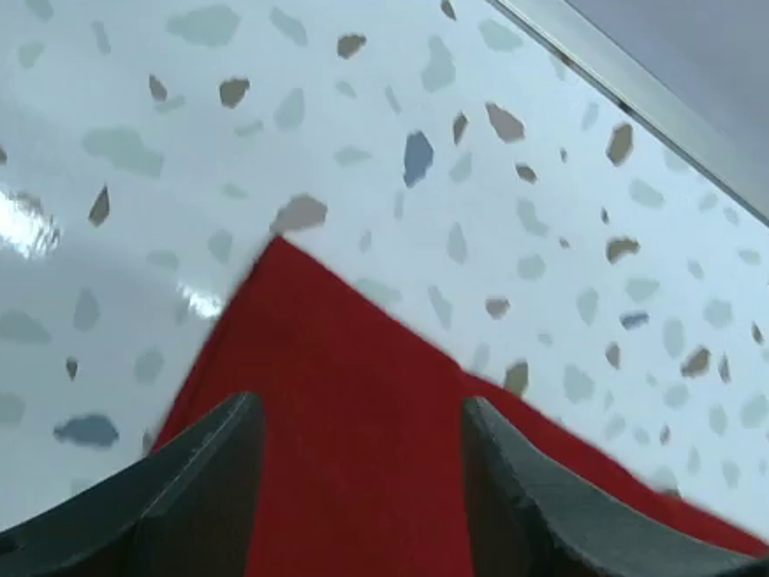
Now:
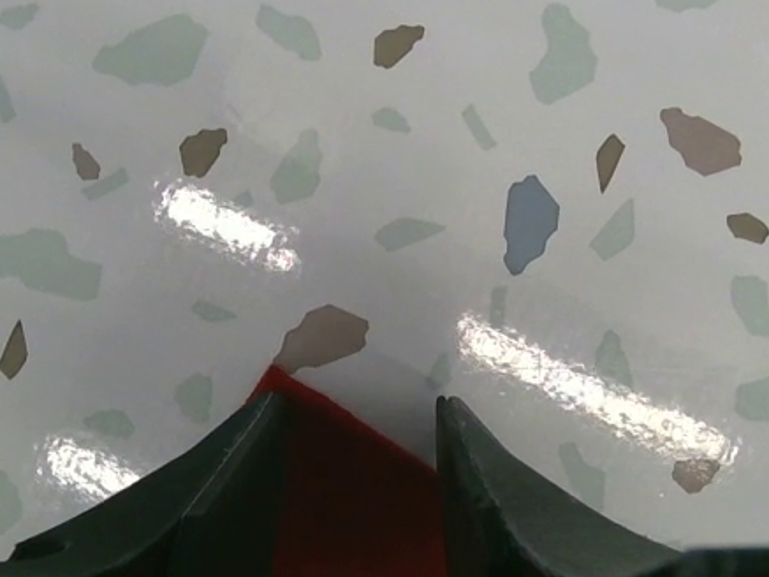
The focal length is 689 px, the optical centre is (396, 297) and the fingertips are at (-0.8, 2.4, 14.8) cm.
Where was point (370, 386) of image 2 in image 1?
[329, 245]
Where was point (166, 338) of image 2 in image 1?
[204, 206]
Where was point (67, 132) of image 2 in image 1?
[146, 67]
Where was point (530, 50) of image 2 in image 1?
[421, 59]
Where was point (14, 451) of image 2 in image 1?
[96, 279]
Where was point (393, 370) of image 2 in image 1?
[341, 236]
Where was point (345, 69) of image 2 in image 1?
[321, 54]
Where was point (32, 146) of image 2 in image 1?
[121, 73]
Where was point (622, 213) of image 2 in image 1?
[465, 158]
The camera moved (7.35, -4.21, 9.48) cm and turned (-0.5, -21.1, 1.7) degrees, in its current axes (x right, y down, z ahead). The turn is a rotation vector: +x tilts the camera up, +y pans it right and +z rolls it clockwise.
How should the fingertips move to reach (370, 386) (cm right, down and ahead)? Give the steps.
In image 1: (329, 245)
Lens distortion: small
Corrected for the turn = (329, 245) rotated by (0.5, 21.1, -1.7) degrees = (586, 235)
Shift in x = 586 − 370 = 216 px
Pixels from centre = 586 − 396 = 190 px
Depth = (focal length × move right − pixels from centre × move ahead) ÷ shift = (689 × 7.35 − 190 × 9.48) ÷ 216 = (5064.15 − 1801.2) ÷ 216 = 3262.95 ÷ 216 = 15.1 cm
Right of the camera = (x − centre x) × depth ÷ focal length = (370 − 396) × 15.1 ÷ 689 = -0.6 cm
Down from the camera = (y − centre y) × depth ÷ focal length = (386 − 297) × 15.1 ÷ 689 = 2.0 cm
Offset = (right, down, depth) − fingertips = (-0.6, 2.0, 15.1) − (-0.8, 2.4, 14.8) = (0.2, -0.4, 0.3) cm
If I closed now, would that point be between the fingertips? maybe
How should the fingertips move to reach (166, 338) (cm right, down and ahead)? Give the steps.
In image 1: (204, 206)
Lens distortion: small
Corrected for the turn = (204, 206) rotated by (0.5, 21.1, -1.7) degrees = (460, 205)
Shift in x = 460 − 166 = 294 px
Pixels from centre = 460 − 396 = 64 px
Depth = (focal length × move right − pixels from centre × move ahead) ÷ shift = (689 × 7.35 − 64 × 9.48) ÷ 294 = (5064.15 − 606.72) ÷ 294 = 4457.43 ÷ 294 = 15.2 cm
Right of the camera = (x − centre x) × depth ÷ focal length = (166 − 396) × 15.2 ÷ 689 = -5.1 cm
Down from the camera = (y − centre y) × depth ÷ focal length = (338 − 297) × 15.2 ÷ 689 = 0.9 cm
Offset = (right, down, depth) − fingertips = (-5.1, 0.9, 15.2) − (-0.8, 2.4, 14.8) = (-4.3, -1.5, 0.4) cm
If I closed now, would that point be between the fingertips? maybe
